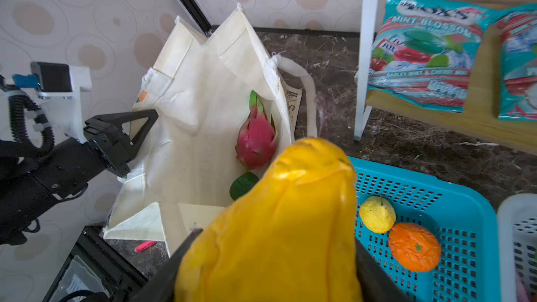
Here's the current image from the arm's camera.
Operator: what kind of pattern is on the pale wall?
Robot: round spots or circles
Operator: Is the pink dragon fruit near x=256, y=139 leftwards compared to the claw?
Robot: yes
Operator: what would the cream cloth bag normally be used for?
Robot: carrying shopping or other items
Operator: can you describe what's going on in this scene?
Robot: a yellow object fills the bottom of the view, close to the camera, above an open cream bag with a pink dragon fruit in it. to the right there's a blue plastic basket holding a yellow fruit and an orange one, with shiny snack-style packets on a shelf above. another black robot gripper is reaching in from the left by the bag.
